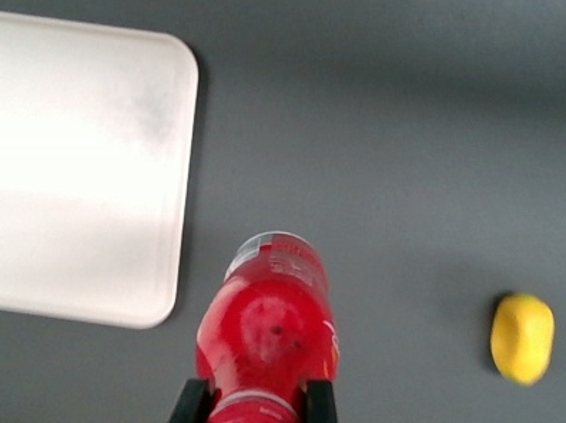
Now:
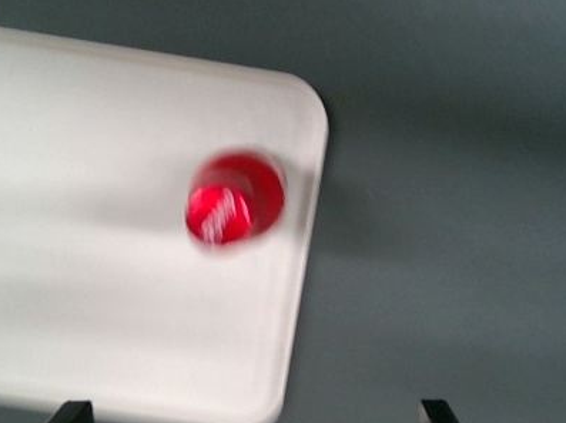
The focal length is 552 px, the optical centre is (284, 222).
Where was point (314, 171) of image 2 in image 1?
[190, 112]
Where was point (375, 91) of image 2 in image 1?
[239, 45]
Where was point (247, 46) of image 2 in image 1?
[133, 12]
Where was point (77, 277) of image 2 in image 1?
[10, 203]
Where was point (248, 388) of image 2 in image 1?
[151, 291]
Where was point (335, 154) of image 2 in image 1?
[209, 98]
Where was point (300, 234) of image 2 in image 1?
[183, 166]
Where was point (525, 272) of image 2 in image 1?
[372, 192]
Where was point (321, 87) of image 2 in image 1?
[195, 42]
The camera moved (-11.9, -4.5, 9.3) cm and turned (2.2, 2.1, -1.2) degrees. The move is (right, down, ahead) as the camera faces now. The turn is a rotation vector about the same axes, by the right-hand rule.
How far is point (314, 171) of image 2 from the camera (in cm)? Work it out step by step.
Same point in image 1: (190, 112)
Lens distortion: small
Without the rotation = (190, 112) rotated by (-2.2, -2.1, 1.2) degrees = (172, 131)
Disparity in x = 172 - 314 = -142 px
Pixels from centre = 172 - 284 = -112 px
Depth = (focal length * move right - pixels from centre * move ahead) / disparity = (552 * (-11.9) - (-112) * 9.3) / (-142) = (-6568.8 - (-1041.6)) / (-142) = -5527.2 / (-142) = 38.9 cm
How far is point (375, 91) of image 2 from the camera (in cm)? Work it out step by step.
Same point in image 1: (239, 45)
Lens distortion: small
Without the rotation = (239, 45) rotated by (-2.2, -2.1, 1.2) degrees = (223, 66)
Disparity in x = 223 - 375 = -152 px
Pixels from centre = 223 - 284 = -61 px
Depth = (focal length * move right - pixels from centre * move ahead) / disparity = (552 * (-11.9) - (-61) * 9.3) / (-152) = (-6568.8 - (-567.3)) / (-152) = -6001.5 / (-152) = 39.5 cm
